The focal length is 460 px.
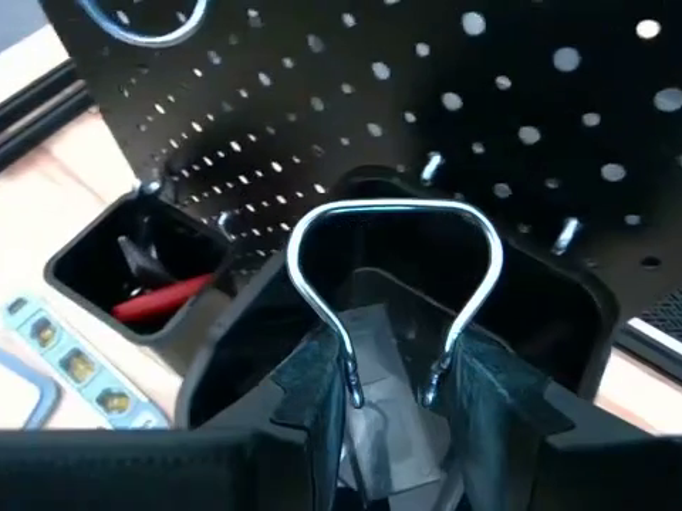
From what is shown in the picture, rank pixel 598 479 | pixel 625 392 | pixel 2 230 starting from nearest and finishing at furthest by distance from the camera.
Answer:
pixel 598 479
pixel 625 392
pixel 2 230

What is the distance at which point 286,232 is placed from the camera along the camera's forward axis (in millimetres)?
276

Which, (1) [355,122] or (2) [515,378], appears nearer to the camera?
(2) [515,378]

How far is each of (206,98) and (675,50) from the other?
0.600ft

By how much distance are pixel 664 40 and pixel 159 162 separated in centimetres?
27.6

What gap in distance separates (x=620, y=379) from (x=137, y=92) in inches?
18.63

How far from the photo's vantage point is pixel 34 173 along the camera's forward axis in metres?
0.563

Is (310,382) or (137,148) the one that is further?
(137,148)

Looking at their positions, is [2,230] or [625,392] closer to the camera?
[625,392]

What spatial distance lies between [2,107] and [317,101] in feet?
1.981

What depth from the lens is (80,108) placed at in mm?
608

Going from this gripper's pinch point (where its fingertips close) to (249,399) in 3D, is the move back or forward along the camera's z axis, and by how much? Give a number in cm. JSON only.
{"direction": "back", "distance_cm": 4.2}

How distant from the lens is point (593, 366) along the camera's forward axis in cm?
13.2

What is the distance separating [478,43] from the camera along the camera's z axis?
12.3 cm

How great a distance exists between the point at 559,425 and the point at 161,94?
0.784 ft

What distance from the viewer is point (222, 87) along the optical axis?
0.203 metres

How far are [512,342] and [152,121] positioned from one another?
8.78 inches

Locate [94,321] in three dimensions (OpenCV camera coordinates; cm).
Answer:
(-25.0, 6.7, 47.0)

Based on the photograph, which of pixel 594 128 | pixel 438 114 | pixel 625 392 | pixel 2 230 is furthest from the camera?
pixel 2 230

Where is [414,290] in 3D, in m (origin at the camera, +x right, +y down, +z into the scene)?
(0.032, 0.015, 0.198)

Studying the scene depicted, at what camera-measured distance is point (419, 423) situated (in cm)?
14.8

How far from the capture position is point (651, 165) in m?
0.120

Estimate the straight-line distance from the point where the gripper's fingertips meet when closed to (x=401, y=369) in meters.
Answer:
0.053

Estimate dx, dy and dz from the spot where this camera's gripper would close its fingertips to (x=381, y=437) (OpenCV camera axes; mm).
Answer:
(0, 38, 35)

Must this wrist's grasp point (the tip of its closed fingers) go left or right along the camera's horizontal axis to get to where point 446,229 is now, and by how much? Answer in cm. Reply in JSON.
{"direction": "right", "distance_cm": 2.5}

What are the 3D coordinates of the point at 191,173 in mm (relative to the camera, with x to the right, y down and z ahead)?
(-93, -51, 288)

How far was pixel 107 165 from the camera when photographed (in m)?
0.569
